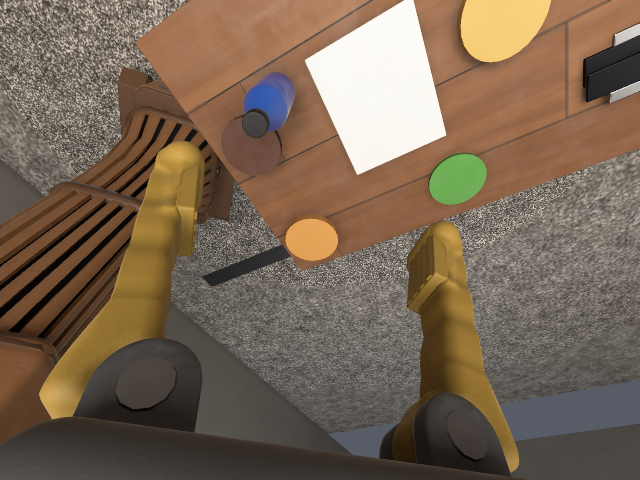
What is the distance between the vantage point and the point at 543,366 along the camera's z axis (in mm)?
2355

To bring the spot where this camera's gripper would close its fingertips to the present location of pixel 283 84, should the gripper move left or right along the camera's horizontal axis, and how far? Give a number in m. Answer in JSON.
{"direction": "left", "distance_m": 0.048}

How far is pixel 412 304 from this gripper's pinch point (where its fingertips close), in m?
0.058

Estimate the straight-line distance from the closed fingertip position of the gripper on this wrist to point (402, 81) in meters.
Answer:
0.396

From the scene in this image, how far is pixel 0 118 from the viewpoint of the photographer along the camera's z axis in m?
1.270

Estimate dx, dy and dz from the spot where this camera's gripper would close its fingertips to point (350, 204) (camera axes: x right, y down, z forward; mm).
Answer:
(61, -56, 440)

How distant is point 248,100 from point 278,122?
42 mm

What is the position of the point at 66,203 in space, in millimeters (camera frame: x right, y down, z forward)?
(-605, -87, 697)

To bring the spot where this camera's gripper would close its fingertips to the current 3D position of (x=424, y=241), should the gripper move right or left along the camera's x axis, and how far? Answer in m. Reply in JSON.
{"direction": "right", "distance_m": 0.049}

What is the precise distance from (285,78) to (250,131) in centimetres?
16.0

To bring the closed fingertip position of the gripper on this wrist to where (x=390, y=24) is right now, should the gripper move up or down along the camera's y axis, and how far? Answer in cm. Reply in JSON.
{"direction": "up", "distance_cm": 27.8}

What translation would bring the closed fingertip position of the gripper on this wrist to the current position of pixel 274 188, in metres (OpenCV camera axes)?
(-0.086, -0.084, 0.423)

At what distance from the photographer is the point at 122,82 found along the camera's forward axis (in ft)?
3.487

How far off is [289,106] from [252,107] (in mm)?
69

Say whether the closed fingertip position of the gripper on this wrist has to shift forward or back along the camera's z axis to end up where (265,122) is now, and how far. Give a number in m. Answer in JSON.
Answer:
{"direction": "forward", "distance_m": 0.176}

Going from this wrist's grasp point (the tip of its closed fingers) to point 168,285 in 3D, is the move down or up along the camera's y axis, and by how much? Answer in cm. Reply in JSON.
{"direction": "down", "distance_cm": 2.6}

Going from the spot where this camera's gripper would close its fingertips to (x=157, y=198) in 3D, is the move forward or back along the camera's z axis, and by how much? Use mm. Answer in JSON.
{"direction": "back", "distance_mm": 42}

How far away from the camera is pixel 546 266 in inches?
67.50

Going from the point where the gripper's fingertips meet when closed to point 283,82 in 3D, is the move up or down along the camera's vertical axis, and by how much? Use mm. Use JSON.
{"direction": "up", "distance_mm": 202}

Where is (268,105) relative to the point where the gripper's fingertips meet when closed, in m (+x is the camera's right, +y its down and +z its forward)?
(-0.058, -0.141, 0.201)
